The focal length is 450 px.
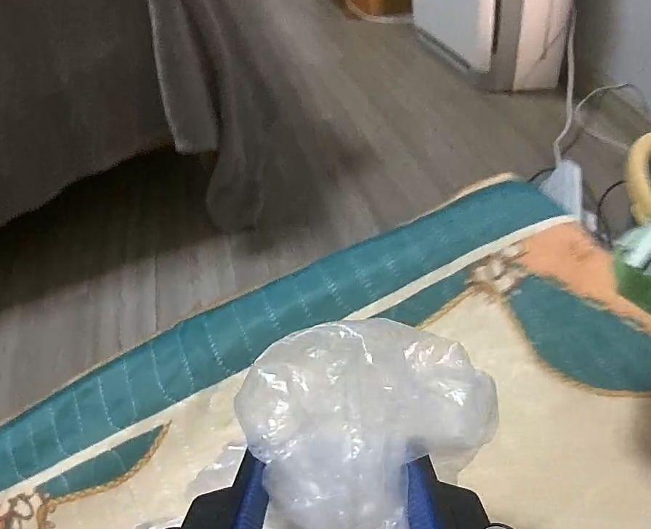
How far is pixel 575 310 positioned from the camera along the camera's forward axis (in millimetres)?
239

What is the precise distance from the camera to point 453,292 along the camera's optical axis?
25.5 centimetres

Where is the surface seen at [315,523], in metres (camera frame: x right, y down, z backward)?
(-0.003, 0.066, -0.101)

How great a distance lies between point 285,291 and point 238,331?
3.7 centimetres

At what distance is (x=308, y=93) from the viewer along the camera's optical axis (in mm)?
960

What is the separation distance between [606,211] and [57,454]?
776mm

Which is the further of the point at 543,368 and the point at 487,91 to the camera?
the point at 487,91

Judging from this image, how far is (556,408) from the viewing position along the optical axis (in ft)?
0.671

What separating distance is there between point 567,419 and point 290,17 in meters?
1.577

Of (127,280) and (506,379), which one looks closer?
(506,379)

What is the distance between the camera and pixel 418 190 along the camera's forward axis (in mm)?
693

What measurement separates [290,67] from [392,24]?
17.23 inches

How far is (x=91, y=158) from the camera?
1.848 feet

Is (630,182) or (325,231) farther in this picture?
(325,231)

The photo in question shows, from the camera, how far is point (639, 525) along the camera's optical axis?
153 mm

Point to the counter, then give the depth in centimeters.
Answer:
[592,483], 17.5 centimeters

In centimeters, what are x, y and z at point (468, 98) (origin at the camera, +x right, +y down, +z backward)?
(30.1, -37.0, -89.4)

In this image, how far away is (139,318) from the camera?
58.0cm

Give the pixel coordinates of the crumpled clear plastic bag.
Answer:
(363, 403)
